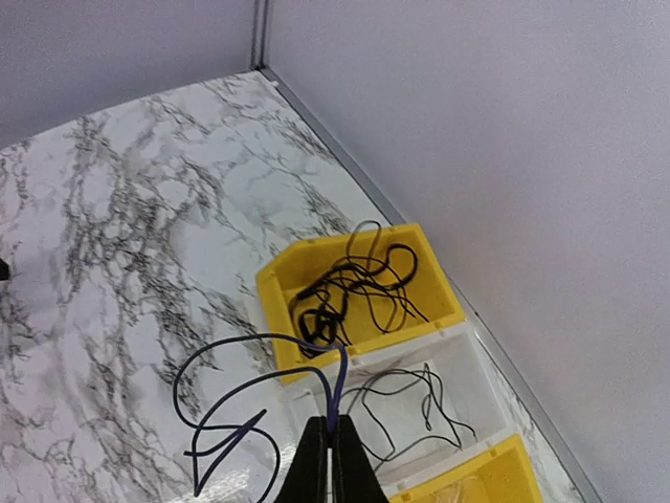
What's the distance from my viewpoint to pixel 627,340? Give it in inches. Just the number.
10.0
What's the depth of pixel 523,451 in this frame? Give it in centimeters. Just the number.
25.5
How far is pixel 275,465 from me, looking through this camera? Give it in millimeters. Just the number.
293
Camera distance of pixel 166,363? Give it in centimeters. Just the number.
32.9
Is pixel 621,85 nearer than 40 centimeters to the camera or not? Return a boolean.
true
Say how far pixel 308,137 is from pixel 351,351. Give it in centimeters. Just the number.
37.9
